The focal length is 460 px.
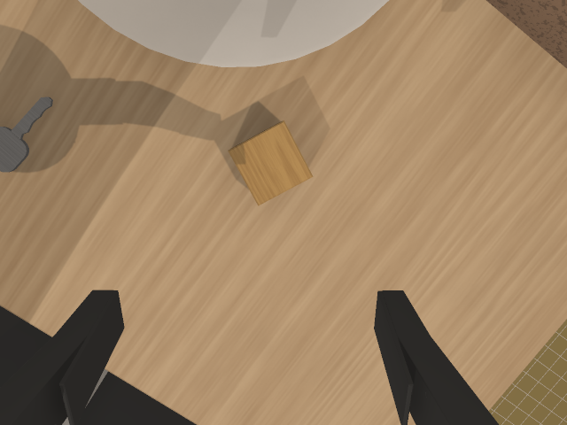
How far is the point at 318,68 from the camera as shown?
0.884 feet

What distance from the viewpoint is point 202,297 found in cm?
29.0

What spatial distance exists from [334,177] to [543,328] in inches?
6.91

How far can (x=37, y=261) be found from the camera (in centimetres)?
28.1

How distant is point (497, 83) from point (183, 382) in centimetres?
27.2

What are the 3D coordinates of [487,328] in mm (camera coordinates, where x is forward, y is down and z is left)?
(305, 77, -135)

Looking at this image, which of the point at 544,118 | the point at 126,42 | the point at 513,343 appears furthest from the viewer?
the point at 513,343

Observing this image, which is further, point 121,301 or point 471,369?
point 471,369

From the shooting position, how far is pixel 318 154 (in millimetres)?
278

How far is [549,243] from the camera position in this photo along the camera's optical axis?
0.973 feet

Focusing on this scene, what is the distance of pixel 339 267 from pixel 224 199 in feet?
0.28

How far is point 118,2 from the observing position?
241mm

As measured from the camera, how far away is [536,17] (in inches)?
9.89

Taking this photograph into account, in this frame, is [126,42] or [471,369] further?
[471,369]

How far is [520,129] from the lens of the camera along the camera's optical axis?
0.28 meters

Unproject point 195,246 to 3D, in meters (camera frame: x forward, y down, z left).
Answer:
(0.284, 0.021, 0.055)

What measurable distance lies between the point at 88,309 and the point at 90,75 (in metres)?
0.18

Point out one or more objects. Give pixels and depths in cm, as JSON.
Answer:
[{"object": "key", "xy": [14, 140], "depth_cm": 26.4}, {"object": "cube", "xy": [270, 163], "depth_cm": 24.4}]
